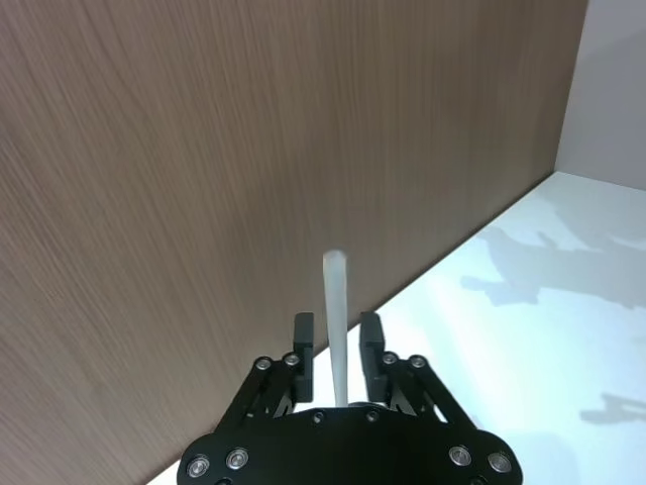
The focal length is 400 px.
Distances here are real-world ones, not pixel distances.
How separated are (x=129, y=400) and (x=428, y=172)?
1.250 feet

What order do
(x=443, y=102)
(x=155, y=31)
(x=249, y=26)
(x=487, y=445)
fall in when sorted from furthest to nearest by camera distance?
(x=443, y=102)
(x=249, y=26)
(x=155, y=31)
(x=487, y=445)

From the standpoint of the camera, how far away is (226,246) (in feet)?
1.046

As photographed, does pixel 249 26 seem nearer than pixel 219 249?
Yes

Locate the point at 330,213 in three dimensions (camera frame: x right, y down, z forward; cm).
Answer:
(0.8, -3.0, 38.4)

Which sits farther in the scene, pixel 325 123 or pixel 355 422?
pixel 325 123

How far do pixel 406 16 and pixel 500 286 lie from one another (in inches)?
13.33

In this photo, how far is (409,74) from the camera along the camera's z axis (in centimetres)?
38.1

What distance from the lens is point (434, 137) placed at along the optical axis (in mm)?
448

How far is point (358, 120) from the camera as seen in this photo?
0.362 m

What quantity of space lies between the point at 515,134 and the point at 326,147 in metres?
0.369

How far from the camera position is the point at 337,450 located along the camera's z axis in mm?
109

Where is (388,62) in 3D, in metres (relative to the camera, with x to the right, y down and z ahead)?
(0.059, -0.164, 0.357)

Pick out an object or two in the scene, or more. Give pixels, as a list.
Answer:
- straw (335, 314)

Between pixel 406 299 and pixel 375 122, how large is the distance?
0.758 feet

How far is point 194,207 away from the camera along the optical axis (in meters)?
0.287

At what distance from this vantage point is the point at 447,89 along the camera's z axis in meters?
0.429

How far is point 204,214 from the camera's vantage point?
29.5 centimetres
